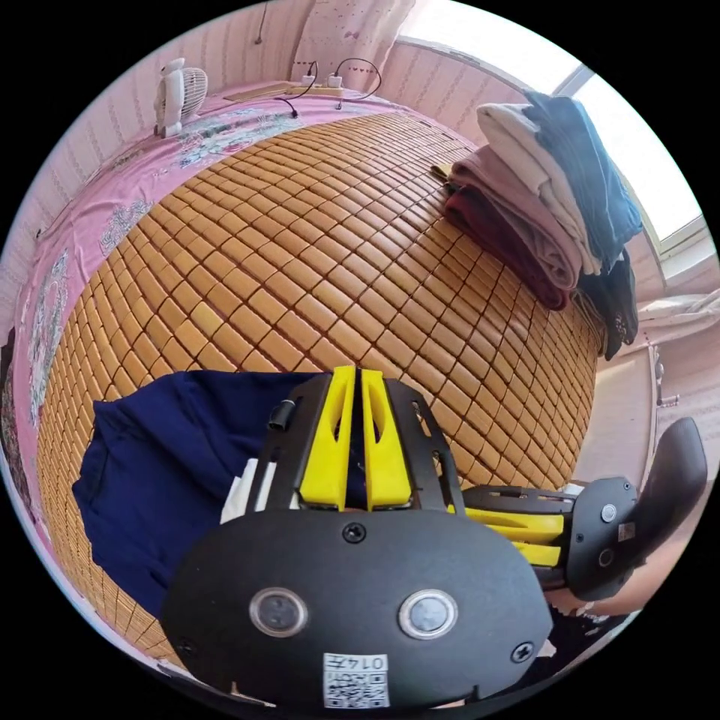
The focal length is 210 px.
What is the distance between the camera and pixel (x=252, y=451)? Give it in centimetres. about 14.1 centimetres
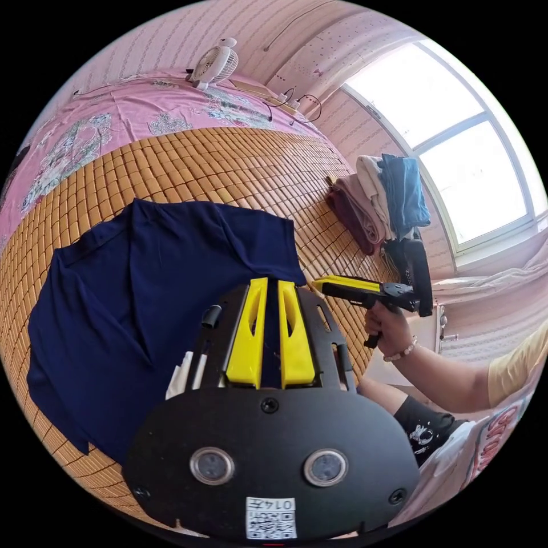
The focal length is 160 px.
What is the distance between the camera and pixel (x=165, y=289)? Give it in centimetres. about 17.9 centimetres
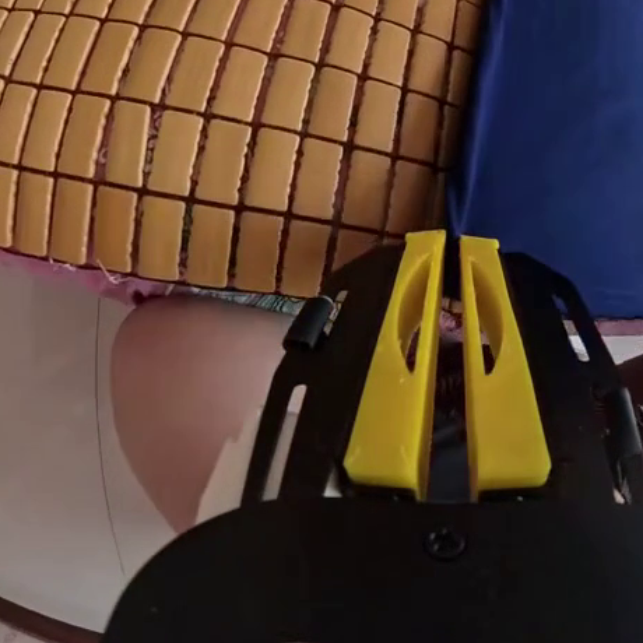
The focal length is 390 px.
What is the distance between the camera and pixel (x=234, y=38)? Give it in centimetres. about 15.8 centimetres
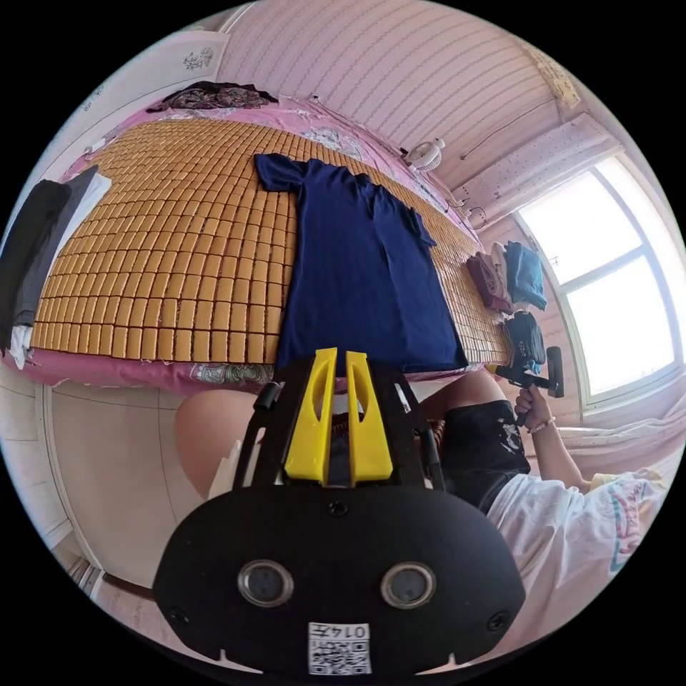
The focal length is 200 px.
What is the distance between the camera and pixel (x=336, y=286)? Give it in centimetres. about 32.0 centimetres
